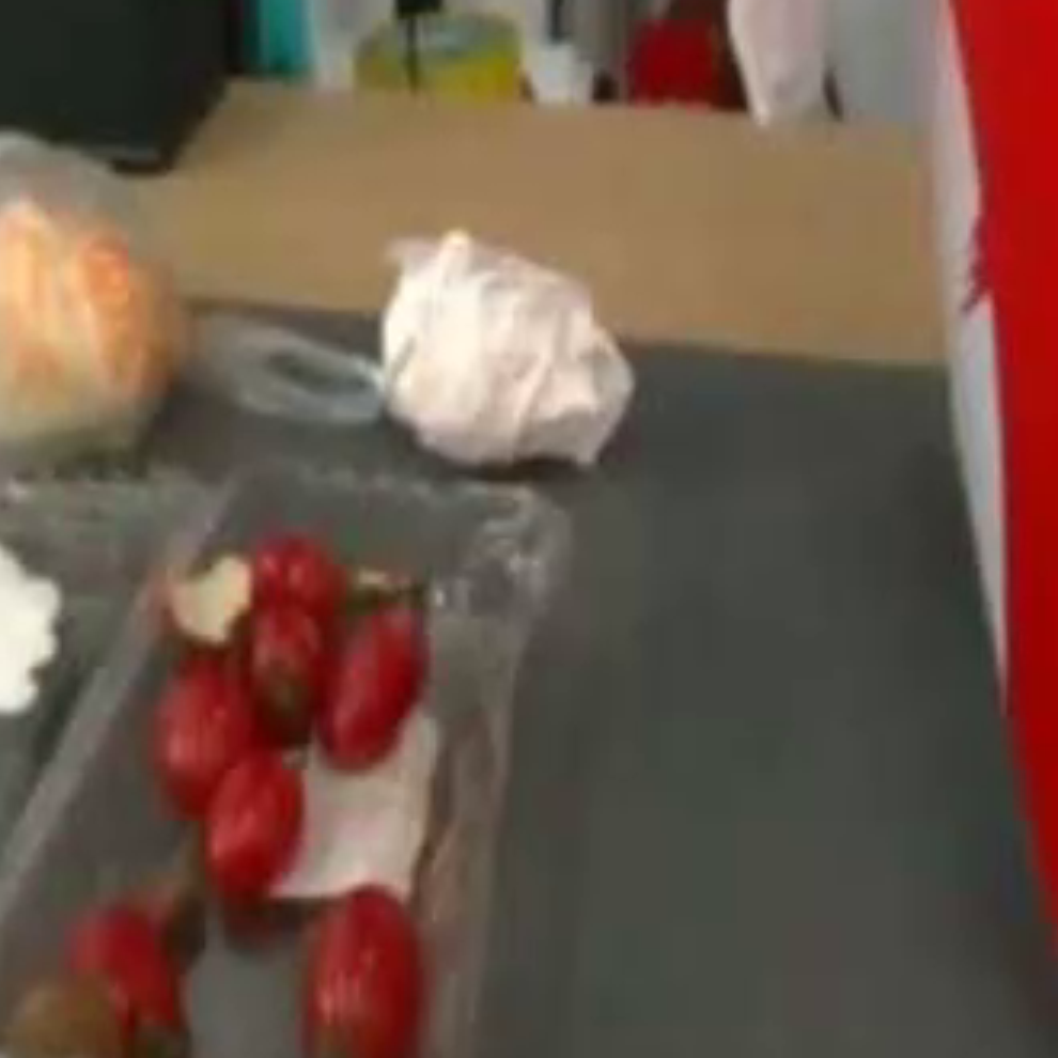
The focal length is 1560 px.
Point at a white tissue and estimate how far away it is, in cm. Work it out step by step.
Position in the image: (501, 370)
Endpoints: (383, 351), (620, 351)
Span in pixels = 620 - 383 = 237 px
Actual span ≈ 8.1 cm
Depth = focal length × actual span / span in pixels = 1560 × 8.1 / 237 = 53.3 cm
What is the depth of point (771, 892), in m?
0.380
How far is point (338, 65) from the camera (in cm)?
132.4
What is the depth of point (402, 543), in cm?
47.9
